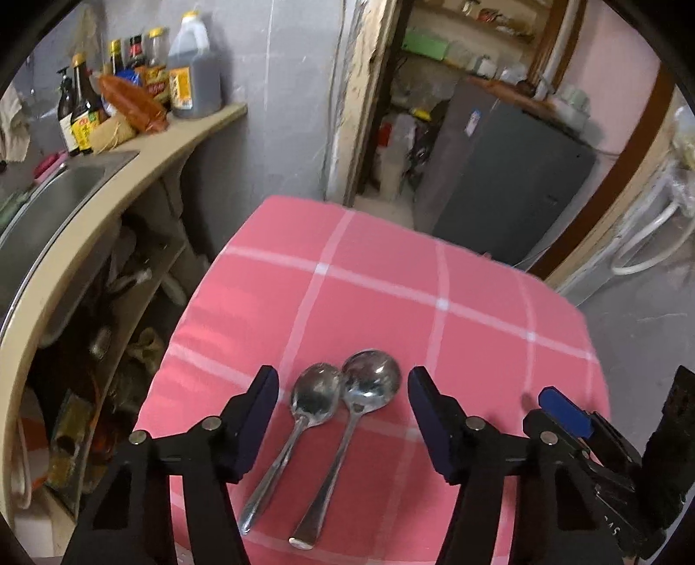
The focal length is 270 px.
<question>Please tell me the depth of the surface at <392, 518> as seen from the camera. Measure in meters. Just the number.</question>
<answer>0.139</answer>
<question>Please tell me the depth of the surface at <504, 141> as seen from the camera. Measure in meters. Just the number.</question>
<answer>0.628</answer>
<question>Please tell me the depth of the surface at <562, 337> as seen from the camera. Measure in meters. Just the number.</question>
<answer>0.212</answer>
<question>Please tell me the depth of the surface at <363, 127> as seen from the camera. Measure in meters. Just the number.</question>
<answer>0.482</answer>
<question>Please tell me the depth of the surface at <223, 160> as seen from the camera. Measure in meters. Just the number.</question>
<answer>0.555</answer>
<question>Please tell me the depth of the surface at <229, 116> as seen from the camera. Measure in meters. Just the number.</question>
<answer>0.394</answer>
